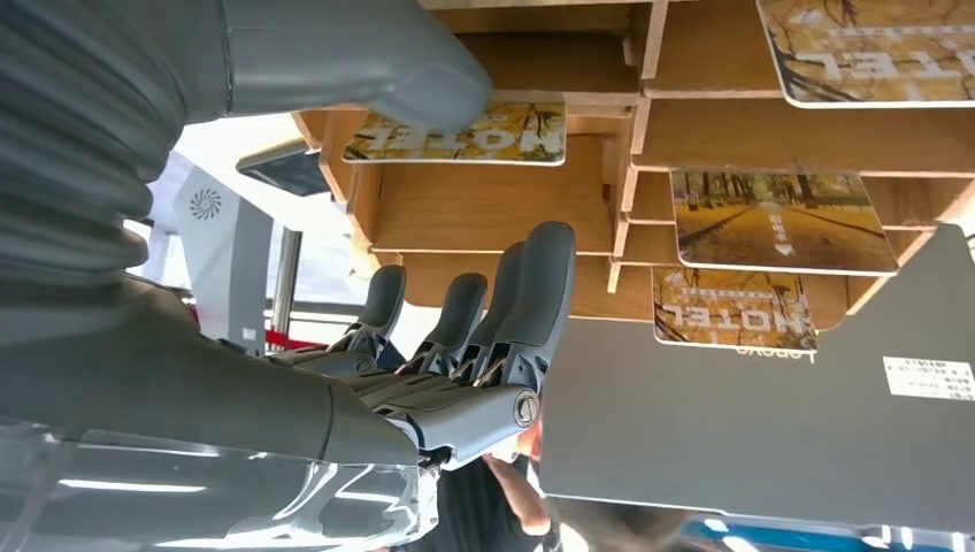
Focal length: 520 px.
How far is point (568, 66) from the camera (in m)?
0.162
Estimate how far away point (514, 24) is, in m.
0.184
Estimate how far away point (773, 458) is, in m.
0.416
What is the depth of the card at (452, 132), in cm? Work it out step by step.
True size ≈ 5.8 cm
Edges: (358, 131), (566, 134)
Size in pixels = √((566 - 358)² + (134 - 131)²) = 208 px
Distance = focal length · true size / size in pixels = 520 · 5.8 / 208 = 14.5 cm
